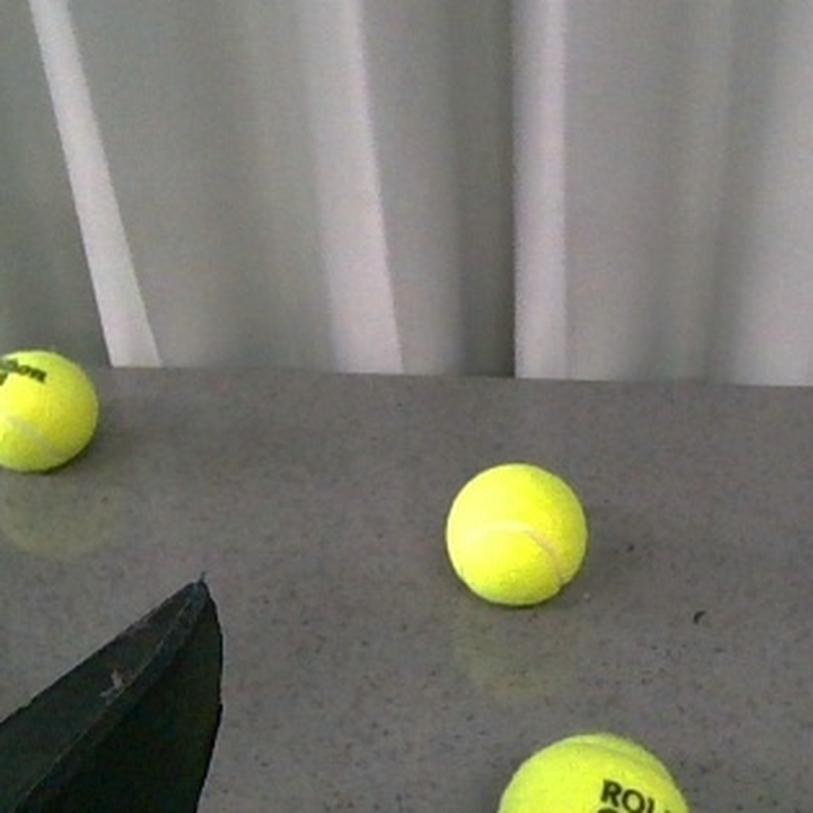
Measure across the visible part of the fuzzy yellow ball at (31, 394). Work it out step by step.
Actual size ≈ 6.8 cm
Edges: (31, 350), (31, 469)
Apparent size = 469 - 350 = 119 px
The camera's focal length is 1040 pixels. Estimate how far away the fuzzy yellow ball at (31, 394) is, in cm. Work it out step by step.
Distance from the camera = focal length × actual size / apparent size = 1040 × 6.8 / 119 = 59.4 cm
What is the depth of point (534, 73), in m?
0.596
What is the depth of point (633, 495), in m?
0.586
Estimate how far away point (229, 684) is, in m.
0.456
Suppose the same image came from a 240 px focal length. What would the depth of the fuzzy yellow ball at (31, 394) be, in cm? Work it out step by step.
Distance from the camera = focal length × actual size / apparent size = 240 × 6.8 / 119 = 13.7 cm
